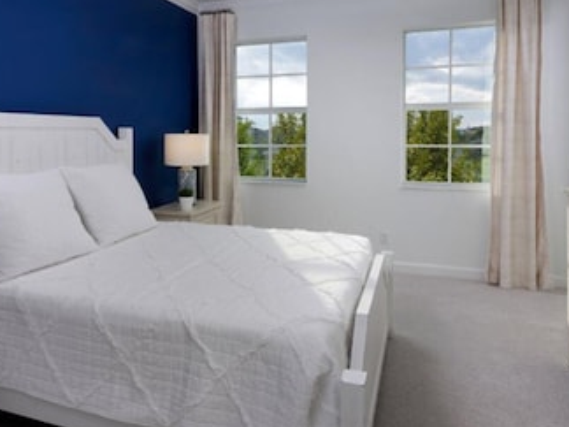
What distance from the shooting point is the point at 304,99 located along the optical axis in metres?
4.57

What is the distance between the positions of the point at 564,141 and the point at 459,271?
1369 millimetres

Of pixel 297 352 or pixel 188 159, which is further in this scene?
pixel 188 159

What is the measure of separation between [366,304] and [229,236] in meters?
1.25

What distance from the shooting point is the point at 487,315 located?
3336 millimetres

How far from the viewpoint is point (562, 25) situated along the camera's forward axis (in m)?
3.72

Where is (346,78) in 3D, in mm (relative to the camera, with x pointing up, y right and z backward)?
(1257, 574, -4338)

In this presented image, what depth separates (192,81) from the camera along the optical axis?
15.5ft

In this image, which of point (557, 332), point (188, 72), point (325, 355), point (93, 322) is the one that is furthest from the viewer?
point (188, 72)

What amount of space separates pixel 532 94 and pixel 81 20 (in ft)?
11.4

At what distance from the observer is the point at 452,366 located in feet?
8.53

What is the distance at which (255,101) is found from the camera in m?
4.78

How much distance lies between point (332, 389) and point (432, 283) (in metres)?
2.82

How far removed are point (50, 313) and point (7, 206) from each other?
2.18 ft

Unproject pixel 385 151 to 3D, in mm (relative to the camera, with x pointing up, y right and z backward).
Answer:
(568, 920, -4320)

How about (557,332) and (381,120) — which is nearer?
(557,332)

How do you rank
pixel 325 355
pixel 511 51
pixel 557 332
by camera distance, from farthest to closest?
1. pixel 511 51
2. pixel 557 332
3. pixel 325 355

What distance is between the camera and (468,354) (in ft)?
9.00

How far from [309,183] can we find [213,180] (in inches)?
38.1

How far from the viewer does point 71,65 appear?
10.4 feet

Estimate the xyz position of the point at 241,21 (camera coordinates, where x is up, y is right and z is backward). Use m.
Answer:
(1.90, -0.43, -4.61)

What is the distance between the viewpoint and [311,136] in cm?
452
